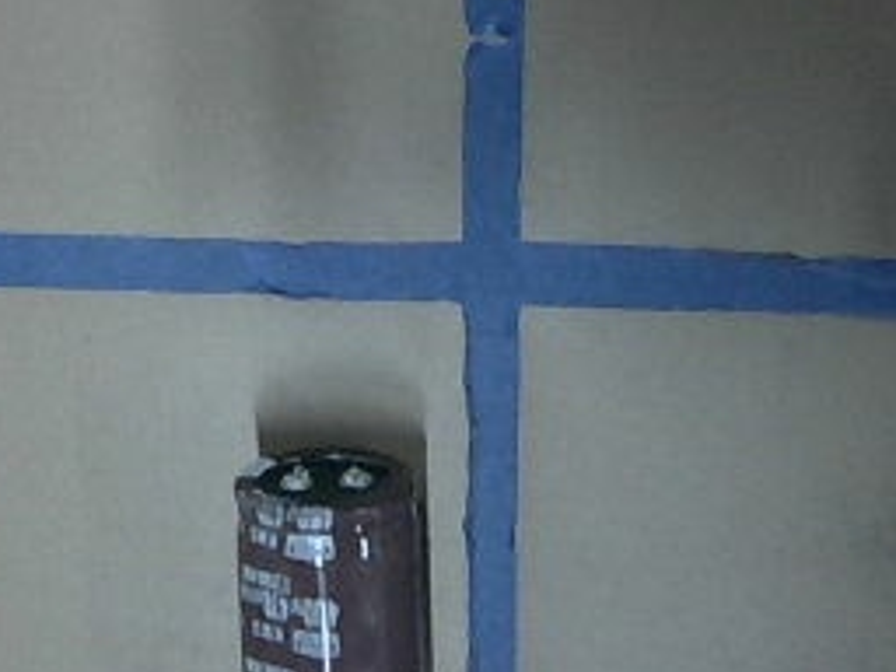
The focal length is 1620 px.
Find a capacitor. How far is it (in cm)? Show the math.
Location: (330, 540)
Edges: (244, 627), (425, 621)
Apparent size = √((425 − 244)² + (627 − 621)²) = 181 px
Real size ≈ 3.0 cm
Depth = focal length × real size ÷ apparent size = 1620 × 3.0 ÷ 181 = 26.9 cm
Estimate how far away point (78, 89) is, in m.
0.28
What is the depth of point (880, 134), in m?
0.26
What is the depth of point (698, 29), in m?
0.26
